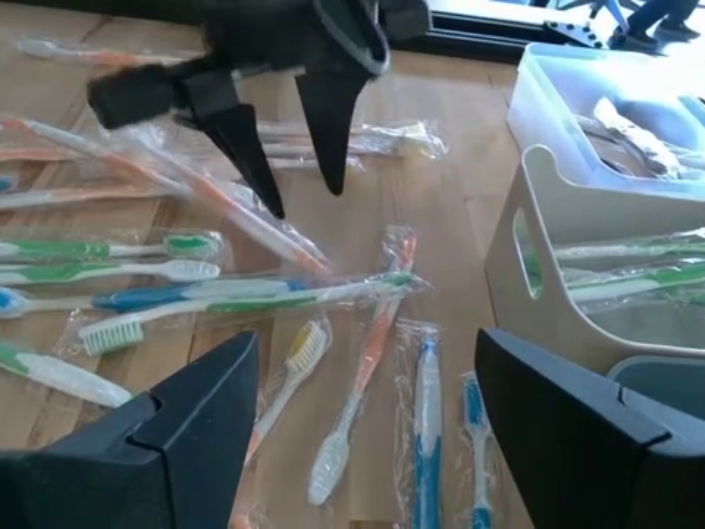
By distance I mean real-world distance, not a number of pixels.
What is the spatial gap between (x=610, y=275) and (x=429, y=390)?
0.13 meters

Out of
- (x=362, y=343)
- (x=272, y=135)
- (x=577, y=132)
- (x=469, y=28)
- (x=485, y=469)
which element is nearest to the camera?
(x=485, y=469)

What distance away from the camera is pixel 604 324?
0.897ft

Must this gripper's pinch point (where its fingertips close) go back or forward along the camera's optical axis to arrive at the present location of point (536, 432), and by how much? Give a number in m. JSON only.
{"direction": "back", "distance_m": 0.027}

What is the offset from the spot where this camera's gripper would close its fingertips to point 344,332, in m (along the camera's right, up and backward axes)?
(-0.010, -0.020, -0.164)

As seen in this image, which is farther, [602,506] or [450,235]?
[450,235]

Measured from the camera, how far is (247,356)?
0.294 ft

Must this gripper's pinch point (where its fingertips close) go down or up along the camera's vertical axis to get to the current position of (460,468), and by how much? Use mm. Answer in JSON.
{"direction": "down", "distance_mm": 80}

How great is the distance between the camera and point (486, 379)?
0.10 meters

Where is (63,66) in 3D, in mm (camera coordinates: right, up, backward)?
(-258, 177, -413)

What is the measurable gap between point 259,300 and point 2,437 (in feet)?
0.45

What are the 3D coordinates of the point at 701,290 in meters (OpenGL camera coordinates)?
(0.193, -0.014, -0.271)

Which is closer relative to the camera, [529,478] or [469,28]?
[529,478]

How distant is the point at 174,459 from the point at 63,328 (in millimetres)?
228

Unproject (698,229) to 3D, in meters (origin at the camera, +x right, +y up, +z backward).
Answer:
(0.217, 0.022, -0.308)

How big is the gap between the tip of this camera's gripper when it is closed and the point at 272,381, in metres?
0.15

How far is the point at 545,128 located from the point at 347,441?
28.8 cm

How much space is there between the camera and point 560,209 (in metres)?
0.31

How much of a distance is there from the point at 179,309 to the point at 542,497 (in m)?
0.22

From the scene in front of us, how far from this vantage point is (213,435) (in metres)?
0.07

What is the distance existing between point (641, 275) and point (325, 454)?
0.21 m

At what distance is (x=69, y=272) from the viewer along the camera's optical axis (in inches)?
10.41

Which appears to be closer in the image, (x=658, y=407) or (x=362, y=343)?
(x=658, y=407)

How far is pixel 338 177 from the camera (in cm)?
29.4

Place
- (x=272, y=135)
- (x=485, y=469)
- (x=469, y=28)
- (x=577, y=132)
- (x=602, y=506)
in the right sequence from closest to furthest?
(x=602, y=506) → (x=485, y=469) → (x=577, y=132) → (x=272, y=135) → (x=469, y=28)

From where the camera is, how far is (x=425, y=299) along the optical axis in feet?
0.98

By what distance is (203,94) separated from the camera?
0.738ft
